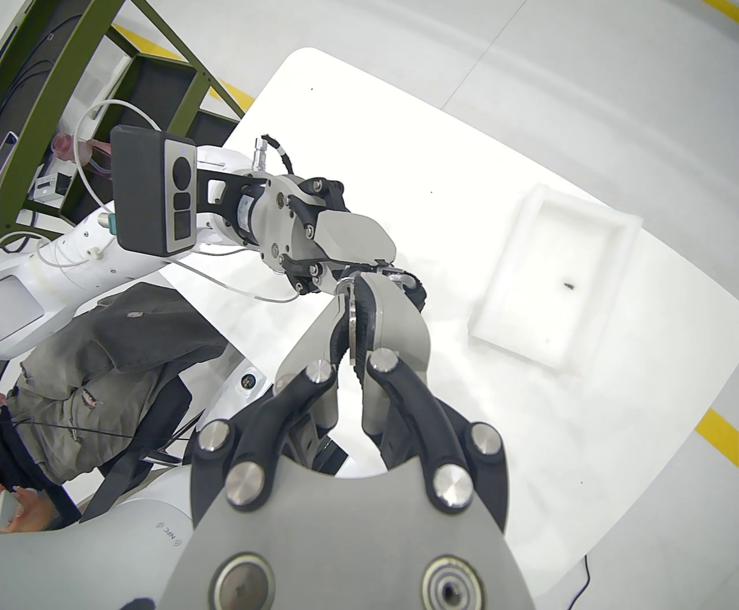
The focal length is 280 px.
### Tell me the x, y and z of the silver key as seen from the camera, in m, with x forward, y right, z up.
[0.111, -0.002, -0.012]

